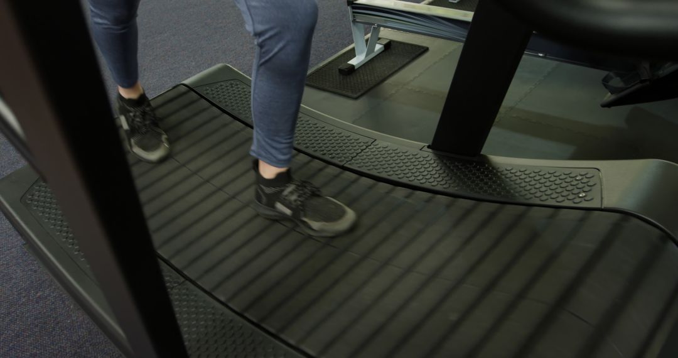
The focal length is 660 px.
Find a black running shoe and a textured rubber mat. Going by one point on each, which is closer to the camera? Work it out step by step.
Black running shoe: at (302, 205), depth ≈ 162.1 cm
Textured rubber mat: at (364, 71), depth ≈ 259.5 cm
Depths: 162.1 < 259.5
Closer to the camera: black running shoe
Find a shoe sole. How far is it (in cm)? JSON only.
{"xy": [299, 223], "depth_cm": 163.9}
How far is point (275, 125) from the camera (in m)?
1.50
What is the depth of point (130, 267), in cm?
97.2
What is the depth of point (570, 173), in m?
1.68
